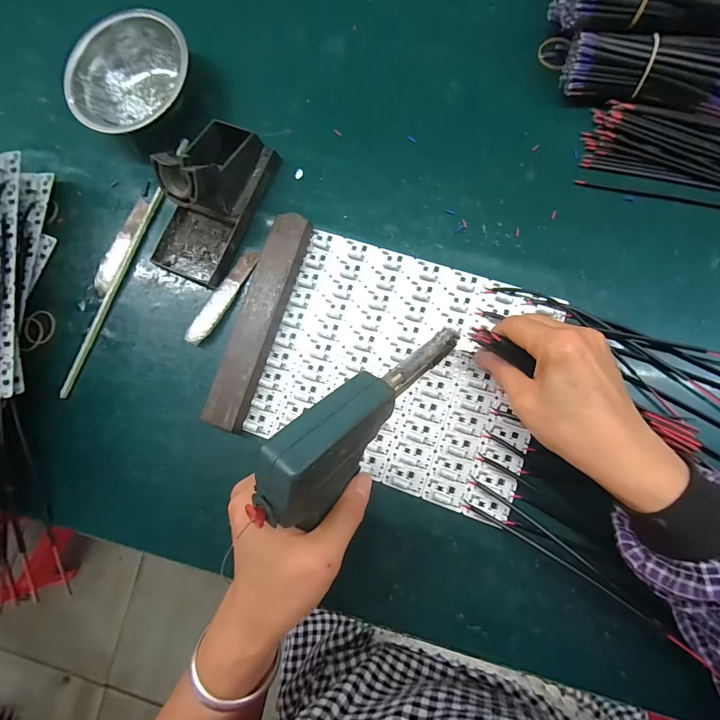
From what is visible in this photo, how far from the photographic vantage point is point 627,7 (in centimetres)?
26.0

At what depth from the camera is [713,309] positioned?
10.76 inches

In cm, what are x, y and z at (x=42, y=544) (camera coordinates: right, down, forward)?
(-74.6, 43.6, 87.7)

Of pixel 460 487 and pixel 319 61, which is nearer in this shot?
pixel 460 487

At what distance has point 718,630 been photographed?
0.19m

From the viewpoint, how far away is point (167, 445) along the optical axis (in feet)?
1.09

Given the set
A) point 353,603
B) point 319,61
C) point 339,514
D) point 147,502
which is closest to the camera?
point 339,514

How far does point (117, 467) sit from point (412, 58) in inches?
19.17

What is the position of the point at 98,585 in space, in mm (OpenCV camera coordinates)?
(-731, 637, 1039)

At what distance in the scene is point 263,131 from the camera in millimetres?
354

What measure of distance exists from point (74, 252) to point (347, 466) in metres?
0.37

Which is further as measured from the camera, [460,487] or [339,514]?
[460,487]

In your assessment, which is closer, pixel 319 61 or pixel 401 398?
pixel 401 398

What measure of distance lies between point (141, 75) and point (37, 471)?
1.374ft

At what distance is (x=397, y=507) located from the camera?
0.29 metres

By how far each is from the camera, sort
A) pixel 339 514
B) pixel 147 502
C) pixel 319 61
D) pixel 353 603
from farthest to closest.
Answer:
pixel 319 61
pixel 147 502
pixel 353 603
pixel 339 514

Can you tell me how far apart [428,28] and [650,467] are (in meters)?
0.44

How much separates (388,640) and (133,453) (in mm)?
292

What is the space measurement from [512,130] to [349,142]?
156 mm

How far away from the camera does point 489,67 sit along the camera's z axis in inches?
12.97

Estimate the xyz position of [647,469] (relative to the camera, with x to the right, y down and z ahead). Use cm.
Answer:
(16.4, 6.2, 19.0)

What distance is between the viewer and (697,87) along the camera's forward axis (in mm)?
271

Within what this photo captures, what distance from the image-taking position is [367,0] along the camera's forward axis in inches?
14.23
